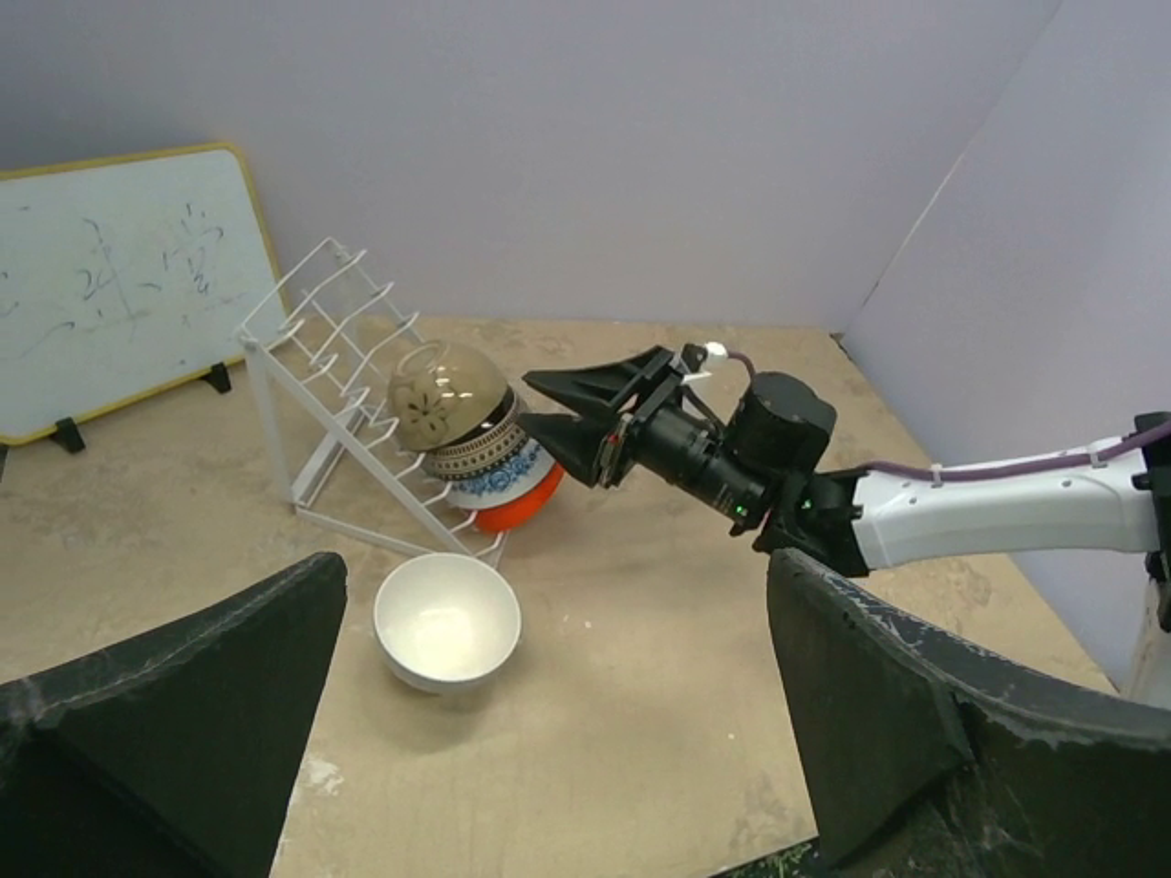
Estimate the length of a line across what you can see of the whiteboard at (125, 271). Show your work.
Real span ~ 21.5 cm
Opposite edges: (110, 161), (143, 396)
Span in pixels = sqrt((143 - 110)**2 + (396 - 161)**2) = 237 px
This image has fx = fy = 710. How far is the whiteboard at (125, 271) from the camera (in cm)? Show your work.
Depth = focal length * real span / span in pixels = 710 * 21.5 / 237 = 64.4 cm
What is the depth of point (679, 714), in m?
0.647
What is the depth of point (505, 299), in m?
0.969
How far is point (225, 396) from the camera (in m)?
0.744
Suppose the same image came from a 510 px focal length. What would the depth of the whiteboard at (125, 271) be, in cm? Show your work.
Depth = focal length * real span / span in pixels = 510 * 21.5 / 237 = 46.3 cm
